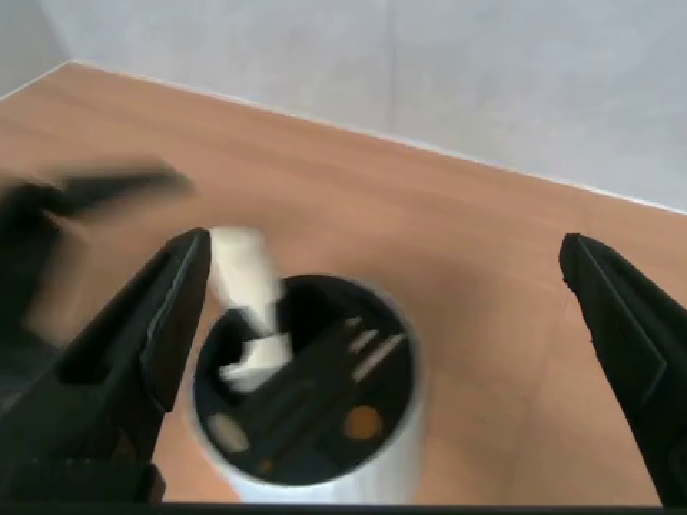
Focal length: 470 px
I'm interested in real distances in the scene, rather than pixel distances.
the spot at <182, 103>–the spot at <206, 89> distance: 2in.
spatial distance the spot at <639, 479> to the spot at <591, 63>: 18in.
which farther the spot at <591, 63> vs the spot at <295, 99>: The spot at <295, 99>.
